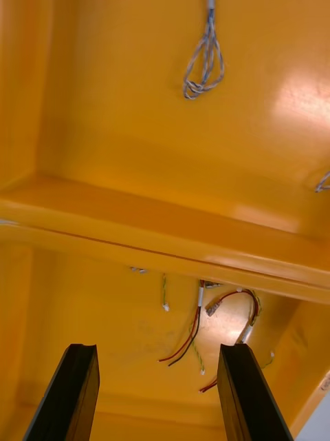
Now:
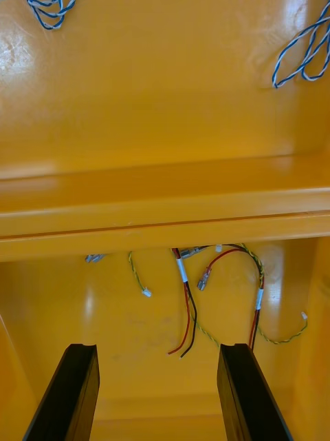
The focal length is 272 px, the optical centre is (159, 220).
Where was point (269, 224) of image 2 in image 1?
[295, 288]
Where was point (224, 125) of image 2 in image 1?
[273, 204]
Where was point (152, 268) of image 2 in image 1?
[178, 289]
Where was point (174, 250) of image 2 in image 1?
[201, 281]
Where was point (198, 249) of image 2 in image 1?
[219, 285]
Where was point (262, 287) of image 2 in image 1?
[252, 325]
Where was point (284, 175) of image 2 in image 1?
[308, 255]
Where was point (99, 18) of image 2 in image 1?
[222, 105]
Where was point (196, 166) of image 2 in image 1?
[244, 225]
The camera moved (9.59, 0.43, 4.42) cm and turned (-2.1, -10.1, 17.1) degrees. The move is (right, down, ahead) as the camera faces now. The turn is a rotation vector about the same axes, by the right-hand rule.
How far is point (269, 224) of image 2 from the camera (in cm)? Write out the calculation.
Match in image 1: (295, 288)
Lens distortion: small
Corrected for the turn = (295, 288) rotated by (2.1, 10.1, -17.1) degrees = (375, 230)
Parallax in x = 375 - 269 = 106 px
Pixels from centre = 375 - 159 = 216 px
Depth = (focal length * move right - pixels from centre * move ahead) / parallax = (272 * 9.59 - 216 * 4.42) / 106 = (2608.48 - 954.72) / 106 = 1653.76 / 106 = 15.6 cm
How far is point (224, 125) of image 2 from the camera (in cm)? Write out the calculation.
Match in image 1: (273, 204)
Lens distortion: small
Corrected for the turn = (273, 204) rotated by (2.1, 10.1, -17.1) degrees = (322, 148)
Parallax in x = 322 - 224 = 98 px
Pixels from centre = 322 - 159 = 163 px
Depth = (focal length * move right - pixels from centre * move ahead) / parallax = (272 * 9.59 - 163 * 4.42) / 98 = (2608.48 - 720.46) / 98 = 1888.02 / 98 = 19.3 cm
